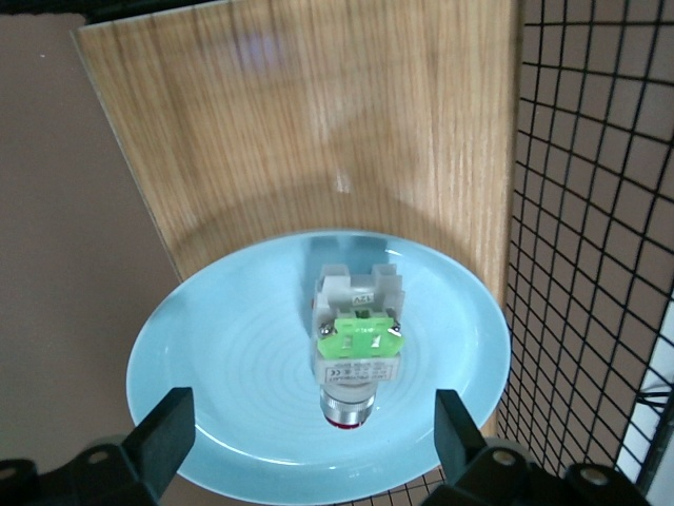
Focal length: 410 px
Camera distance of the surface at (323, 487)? Maybe 244 millimetres.
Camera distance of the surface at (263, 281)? Maybe 180 millimetres.
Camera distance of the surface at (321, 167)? Maybe 165 millimetres.
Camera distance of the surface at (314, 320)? Maybe 178 millimetres.
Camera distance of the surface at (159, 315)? Maybe 165 millimetres.
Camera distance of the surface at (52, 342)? Maybe 373 millimetres.
